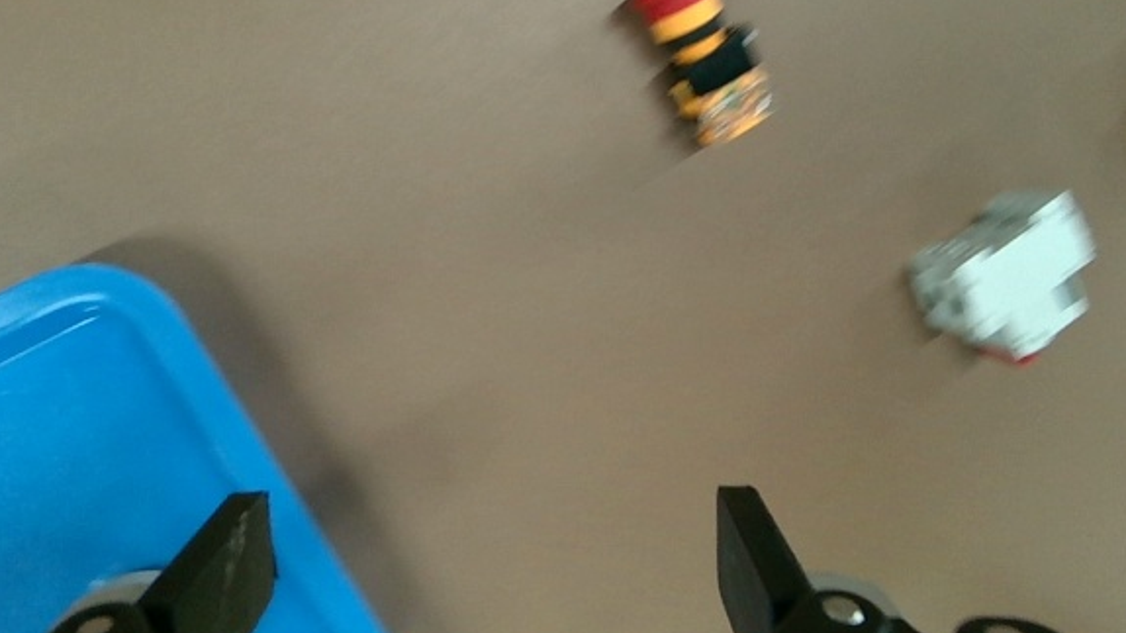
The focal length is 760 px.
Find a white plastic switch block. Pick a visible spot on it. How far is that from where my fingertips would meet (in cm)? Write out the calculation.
Where the fingertips would meet: pixel (494, 502), depth: about 16.4 cm
White plastic switch block: pixel (999, 287), depth: about 38.4 cm
Ahead = object depth - fingertip depth = 38.4 - 16.4 = 22.0 cm
Right of the fingertips: about 24.3 cm
Down from the fingertips: about -2.9 cm
Total distance = sqrt(ahead^2 + right^2 + down^2) = sqrt(22.0^2 + 24.3^2 + (-2.9)^2) = 32.9 cm
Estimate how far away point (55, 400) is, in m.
0.30
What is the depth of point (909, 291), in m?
0.41
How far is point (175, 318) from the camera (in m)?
0.29
